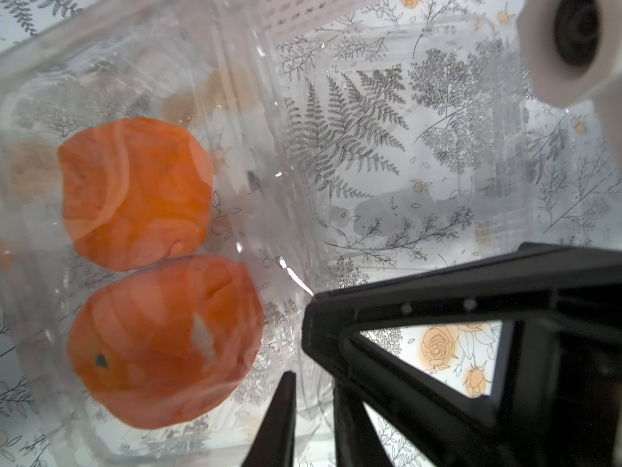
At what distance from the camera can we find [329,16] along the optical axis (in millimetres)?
213

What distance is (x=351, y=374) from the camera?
3.15 inches

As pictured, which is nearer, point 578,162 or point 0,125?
point 0,125

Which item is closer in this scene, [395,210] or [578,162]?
[395,210]

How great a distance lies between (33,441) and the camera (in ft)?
0.510

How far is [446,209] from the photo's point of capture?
0.694 ft

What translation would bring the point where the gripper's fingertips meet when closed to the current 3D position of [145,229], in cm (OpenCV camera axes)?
(-8.1, -5.2, 3.3)

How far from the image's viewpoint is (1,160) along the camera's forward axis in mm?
169

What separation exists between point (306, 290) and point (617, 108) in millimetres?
162

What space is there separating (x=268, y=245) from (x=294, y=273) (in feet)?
0.088

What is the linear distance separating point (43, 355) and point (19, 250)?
0.207 ft

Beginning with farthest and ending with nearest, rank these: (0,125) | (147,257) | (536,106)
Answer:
(536,106), (0,125), (147,257)

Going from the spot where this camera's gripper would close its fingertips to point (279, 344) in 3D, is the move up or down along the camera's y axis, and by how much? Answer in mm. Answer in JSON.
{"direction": "down", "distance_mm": 22}

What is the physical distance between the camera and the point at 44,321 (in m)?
0.163

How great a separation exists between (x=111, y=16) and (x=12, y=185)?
0.129 meters

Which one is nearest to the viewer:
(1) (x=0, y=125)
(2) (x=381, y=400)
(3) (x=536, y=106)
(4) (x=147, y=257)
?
(2) (x=381, y=400)

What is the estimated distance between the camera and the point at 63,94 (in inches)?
7.04

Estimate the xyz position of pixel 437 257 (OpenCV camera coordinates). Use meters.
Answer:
(0.099, 0.018, 0.205)

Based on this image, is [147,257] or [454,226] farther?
[454,226]

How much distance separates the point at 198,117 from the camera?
19.0cm

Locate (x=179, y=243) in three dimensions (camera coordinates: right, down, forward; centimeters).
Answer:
(-6.9, 0.5, 13.8)

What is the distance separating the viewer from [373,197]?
0.667 feet

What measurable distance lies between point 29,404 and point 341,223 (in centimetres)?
22.1

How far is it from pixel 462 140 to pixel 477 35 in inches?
3.82

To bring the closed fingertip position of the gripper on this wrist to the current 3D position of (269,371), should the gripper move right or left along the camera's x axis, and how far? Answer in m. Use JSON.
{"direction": "left", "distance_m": 0.028}

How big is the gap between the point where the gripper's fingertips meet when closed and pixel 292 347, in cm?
9.1

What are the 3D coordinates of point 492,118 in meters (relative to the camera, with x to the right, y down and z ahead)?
(0.158, -0.094, 0.227)
